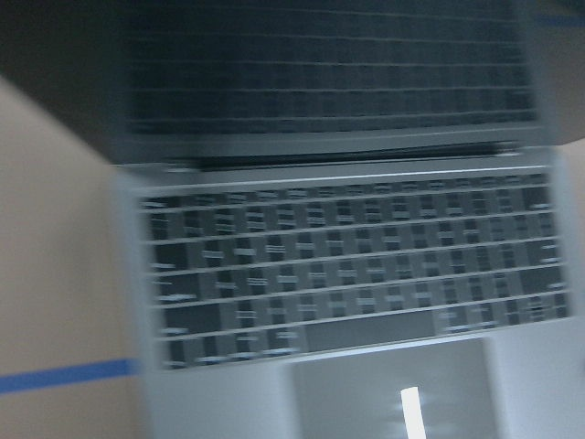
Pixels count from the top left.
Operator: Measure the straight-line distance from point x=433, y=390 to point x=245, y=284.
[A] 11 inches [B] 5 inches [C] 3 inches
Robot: [B] 5 inches
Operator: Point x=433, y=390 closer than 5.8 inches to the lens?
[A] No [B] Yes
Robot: [A] No
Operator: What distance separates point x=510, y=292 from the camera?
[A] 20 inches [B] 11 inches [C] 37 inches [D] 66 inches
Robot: [B] 11 inches
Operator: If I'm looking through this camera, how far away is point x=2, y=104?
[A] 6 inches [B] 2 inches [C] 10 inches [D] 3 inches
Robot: [C] 10 inches
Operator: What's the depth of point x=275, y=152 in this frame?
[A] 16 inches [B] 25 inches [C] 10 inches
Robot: [C] 10 inches
